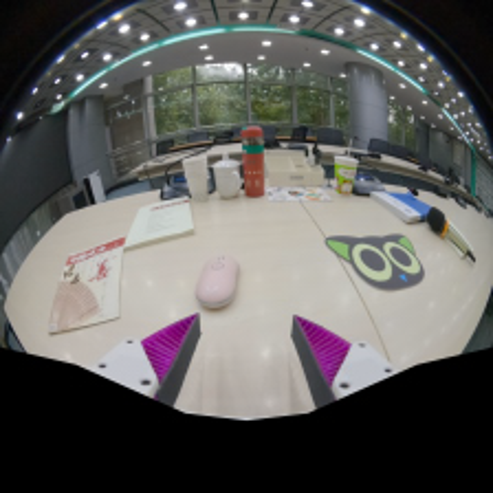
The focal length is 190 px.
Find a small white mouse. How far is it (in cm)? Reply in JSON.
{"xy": [216, 287], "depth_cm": 25.8}
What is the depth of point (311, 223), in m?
0.446
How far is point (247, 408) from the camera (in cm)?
14.3
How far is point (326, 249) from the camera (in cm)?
35.7
